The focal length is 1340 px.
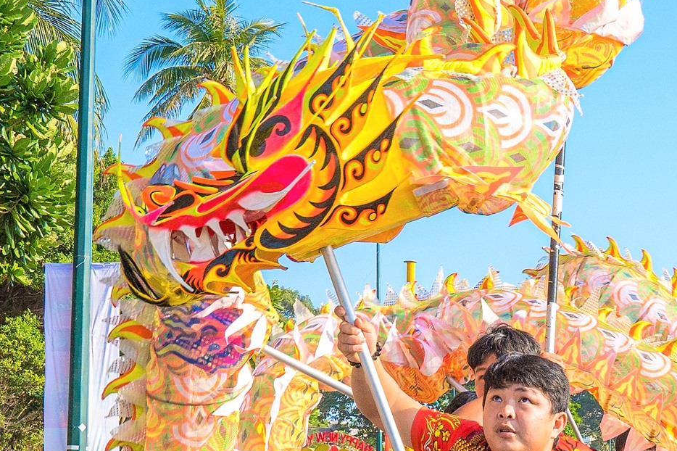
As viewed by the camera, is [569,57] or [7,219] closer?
[569,57]

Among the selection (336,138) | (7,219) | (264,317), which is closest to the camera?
(336,138)

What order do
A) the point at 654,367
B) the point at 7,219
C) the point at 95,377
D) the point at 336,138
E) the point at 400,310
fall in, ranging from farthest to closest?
the point at 7,219 > the point at 95,377 > the point at 400,310 > the point at 654,367 > the point at 336,138

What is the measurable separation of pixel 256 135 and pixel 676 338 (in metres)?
4.61

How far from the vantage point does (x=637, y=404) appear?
701cm

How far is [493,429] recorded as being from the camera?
3.66 metres

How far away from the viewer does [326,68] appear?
4897 mm

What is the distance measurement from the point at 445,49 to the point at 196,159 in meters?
1.22

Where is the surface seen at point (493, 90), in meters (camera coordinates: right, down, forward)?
(0.56, -0.48, 4.82)

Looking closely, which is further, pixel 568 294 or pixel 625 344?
pixel 568 294

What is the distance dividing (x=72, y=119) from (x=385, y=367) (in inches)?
557

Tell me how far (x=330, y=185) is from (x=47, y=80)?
532 inches

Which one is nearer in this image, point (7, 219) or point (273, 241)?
point (273, 241)

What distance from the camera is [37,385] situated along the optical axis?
3257cm

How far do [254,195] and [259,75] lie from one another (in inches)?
35.8

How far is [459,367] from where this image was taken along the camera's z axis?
786cm

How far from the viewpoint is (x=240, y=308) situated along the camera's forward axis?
5.34 m

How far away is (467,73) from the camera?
4.86 meters

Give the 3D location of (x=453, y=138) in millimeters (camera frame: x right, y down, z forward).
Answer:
(401, -303, 4675)

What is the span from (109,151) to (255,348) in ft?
84.4

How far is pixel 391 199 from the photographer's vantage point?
4.72 meters

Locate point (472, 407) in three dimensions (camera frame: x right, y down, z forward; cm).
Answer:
(49, 66, 481)

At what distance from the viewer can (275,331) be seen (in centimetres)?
647
